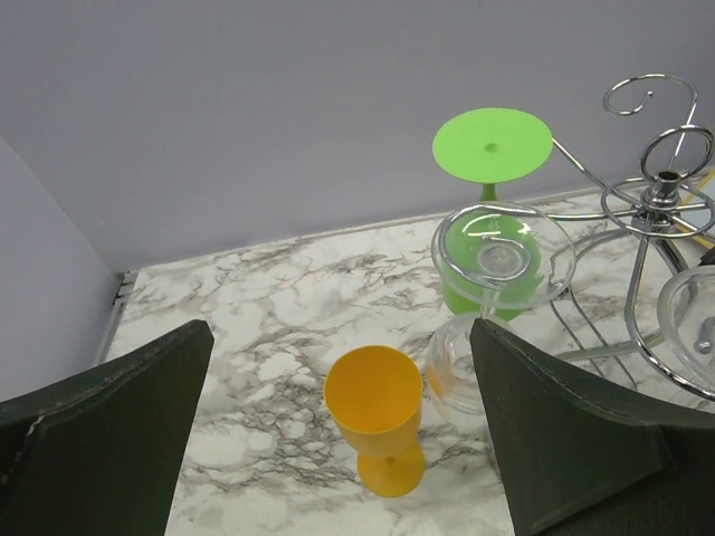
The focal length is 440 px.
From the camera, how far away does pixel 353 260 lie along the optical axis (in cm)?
71.3

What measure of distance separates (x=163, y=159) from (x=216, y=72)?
0.162m

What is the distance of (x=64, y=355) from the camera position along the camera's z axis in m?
0.630

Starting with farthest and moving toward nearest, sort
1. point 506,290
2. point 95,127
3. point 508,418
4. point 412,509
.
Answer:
point 95,127 → point 412,509 → point 506,290 → point 508,418

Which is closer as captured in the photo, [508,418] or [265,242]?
[508,418]

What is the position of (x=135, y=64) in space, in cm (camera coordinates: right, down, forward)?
(-28.5, -26.4, 54.6)

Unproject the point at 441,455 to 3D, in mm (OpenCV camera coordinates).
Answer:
(89, 200, 481)

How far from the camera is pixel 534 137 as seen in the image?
279 mm

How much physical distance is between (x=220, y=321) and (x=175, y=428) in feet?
1.865

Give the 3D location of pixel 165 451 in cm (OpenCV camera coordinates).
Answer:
(-5.1, 4.7, 11.3)

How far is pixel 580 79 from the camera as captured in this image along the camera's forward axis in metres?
0.622

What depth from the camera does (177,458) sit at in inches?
4.75

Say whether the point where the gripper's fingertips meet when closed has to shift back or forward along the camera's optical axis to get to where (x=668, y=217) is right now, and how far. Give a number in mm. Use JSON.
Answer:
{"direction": "forward", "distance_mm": 92}

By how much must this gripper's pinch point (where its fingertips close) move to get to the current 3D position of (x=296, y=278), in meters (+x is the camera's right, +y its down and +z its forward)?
(-0.097, -0.011, 0.556)

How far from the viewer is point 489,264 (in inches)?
8.67

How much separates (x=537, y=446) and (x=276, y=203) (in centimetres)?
67.4

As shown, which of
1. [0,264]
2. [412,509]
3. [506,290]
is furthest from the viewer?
[0,264]

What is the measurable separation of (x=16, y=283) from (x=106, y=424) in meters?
0.632

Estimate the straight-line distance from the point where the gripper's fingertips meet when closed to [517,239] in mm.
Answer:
122

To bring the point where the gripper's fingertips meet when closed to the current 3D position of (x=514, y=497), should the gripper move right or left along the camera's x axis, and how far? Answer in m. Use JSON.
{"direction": "right", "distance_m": 0.046}

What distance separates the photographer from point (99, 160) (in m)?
0.638

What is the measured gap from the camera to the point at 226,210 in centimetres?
72.6

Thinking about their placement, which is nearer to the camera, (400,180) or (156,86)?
(156,86)

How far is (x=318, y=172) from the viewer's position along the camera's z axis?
0.691m

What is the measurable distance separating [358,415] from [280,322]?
11.55 inches

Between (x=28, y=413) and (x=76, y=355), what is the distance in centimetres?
70.0
